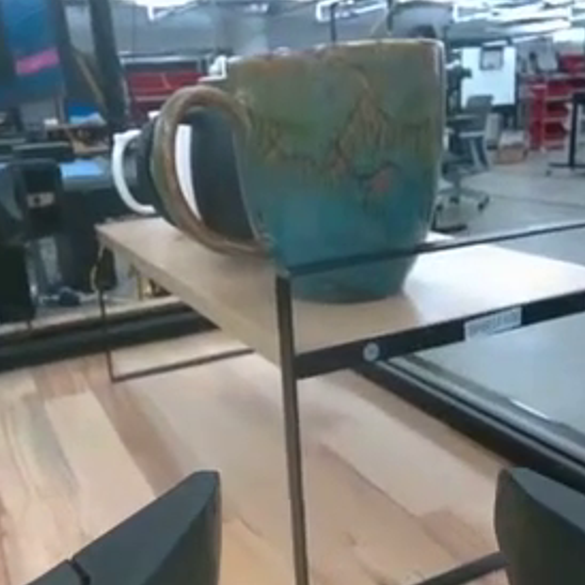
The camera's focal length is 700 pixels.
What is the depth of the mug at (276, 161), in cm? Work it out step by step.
Real span ≈ 13.0 cm
Edge pixels: (152, 179), (443, 138)
Span in the image = √((443 − 152)² + (179 − 138)²) = 294 px
Depth = focal length × real span ÷ span in the image = 700 × 13.0 ÷ 294 = 31.0 cm
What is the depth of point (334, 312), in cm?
32.7
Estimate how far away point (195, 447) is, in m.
0.534
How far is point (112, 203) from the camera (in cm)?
109.6
